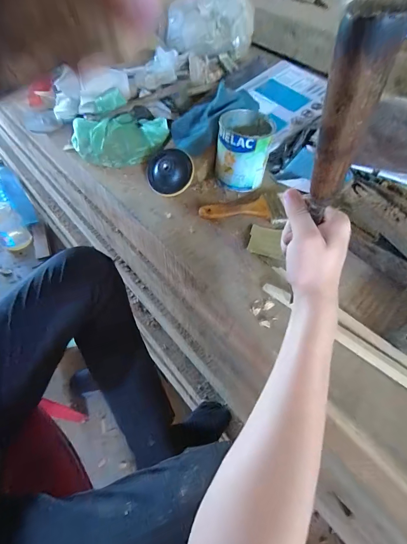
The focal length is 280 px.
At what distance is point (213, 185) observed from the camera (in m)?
0.556

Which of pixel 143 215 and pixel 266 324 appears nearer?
pixel 266 324

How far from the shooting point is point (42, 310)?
487mm

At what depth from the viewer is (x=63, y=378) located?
3.005 ft

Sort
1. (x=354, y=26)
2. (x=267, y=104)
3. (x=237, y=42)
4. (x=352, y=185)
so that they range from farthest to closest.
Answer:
1. (x=237, y=42)
2. (x=267, y=104)
3. (x=352, y=185)
4. (x=354, y=26)

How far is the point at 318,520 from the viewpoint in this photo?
21.50 inches

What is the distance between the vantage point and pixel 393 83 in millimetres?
841

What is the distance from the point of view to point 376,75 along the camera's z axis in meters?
0.162

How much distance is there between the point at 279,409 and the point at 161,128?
1.793 ft

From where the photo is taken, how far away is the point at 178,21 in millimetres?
743

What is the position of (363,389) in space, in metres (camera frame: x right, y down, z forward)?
(0.196, 0.143, 0.346)

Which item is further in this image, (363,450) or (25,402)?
(25,402)

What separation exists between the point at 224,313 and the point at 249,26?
87.3cm

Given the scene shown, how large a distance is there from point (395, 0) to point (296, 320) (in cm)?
207.0

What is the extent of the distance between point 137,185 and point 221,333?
0.325 m

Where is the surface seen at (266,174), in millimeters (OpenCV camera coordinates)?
(142, -219, 635)

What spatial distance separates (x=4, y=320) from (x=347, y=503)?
0.632 metres

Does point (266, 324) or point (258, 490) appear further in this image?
point (266, 324)

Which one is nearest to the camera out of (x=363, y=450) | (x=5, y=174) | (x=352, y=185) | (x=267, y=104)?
(x=363, y=450)

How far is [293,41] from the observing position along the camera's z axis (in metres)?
1.102

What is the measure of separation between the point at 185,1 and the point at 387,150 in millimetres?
601

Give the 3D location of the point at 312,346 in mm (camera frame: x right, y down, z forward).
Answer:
(97, 65, 250)

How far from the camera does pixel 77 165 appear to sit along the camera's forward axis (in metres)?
0.595
